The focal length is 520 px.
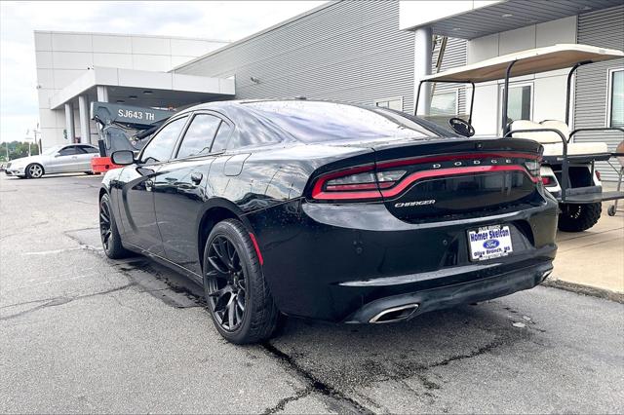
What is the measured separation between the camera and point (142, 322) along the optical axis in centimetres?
372

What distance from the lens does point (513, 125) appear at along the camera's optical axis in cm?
656

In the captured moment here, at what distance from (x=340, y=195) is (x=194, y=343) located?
1.47 metres

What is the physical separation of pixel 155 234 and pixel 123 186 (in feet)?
2.99

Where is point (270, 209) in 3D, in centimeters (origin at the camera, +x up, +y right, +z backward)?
(-1, -23, -285)

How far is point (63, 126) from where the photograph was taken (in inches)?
1708

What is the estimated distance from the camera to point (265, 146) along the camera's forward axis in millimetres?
3283

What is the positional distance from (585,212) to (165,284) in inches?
200

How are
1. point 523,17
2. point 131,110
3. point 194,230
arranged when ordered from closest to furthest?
1. point 194,230
2. point 523,17
3. point 131,110

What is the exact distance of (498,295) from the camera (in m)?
2.95

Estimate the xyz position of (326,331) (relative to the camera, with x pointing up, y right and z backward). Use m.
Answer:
(-0.83, 0.09, -3.47)

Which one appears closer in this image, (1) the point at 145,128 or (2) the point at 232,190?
(2) the point at 232,190

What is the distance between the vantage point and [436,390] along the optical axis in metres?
2.66

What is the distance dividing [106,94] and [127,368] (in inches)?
1045

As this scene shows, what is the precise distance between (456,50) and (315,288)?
46.2 feet

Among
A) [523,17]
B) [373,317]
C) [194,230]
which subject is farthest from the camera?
[523,17]

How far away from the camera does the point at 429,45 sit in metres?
12.2

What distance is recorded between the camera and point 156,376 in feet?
9.39

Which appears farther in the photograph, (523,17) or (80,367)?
(523,17)

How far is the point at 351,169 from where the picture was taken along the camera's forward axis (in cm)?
263

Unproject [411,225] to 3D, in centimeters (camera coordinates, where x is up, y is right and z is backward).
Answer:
(-9, 51, -264)

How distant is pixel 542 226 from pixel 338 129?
140 cm

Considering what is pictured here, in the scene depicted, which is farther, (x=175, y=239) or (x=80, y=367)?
(x=175, y=239)
